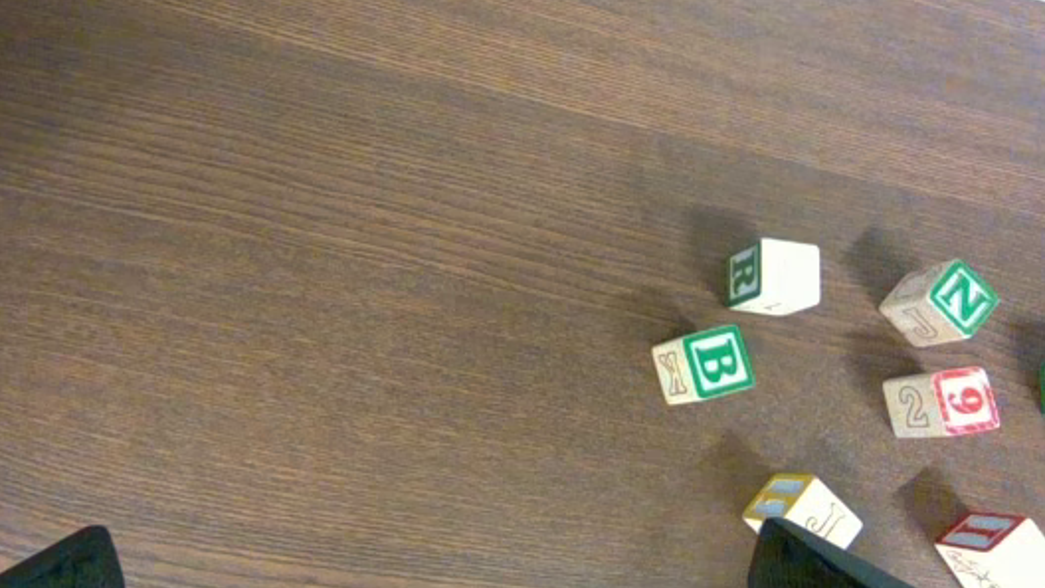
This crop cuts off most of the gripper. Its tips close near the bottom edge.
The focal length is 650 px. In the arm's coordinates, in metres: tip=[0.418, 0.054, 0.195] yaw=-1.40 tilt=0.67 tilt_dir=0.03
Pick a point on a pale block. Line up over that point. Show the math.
Pale block: at (996, 549)
Spot straight below the gripper: (387, 498)
Gap right in the image ≈ 0.282 m
Gap up in the image ≈ -0.020 m
Image right, in the arm's axes = (cos(yaw), sin(yaw)) = (cos(-1.40), sin(-1.40)) = (0.170, -0.985)
Image up, in the arm's axes = (-sin(yaw), cos(yaw)) = (0.985, 0.170)
Move = gap right × image right + gap up × image up = 0.282 × (0.170, -0.985) + (-0.020) × (0.985, 0.170) = (0.028, -0.281) m
Target = tip + move = (0.418, 0.054) + (0.028, -0.281) = (0.446, -0.227) m
Length of the move = √(0.028² + (-0.281)²) = 0.282 m
Lined up already (within 0.02 m)? 0.282 ≥ 0.02, so no
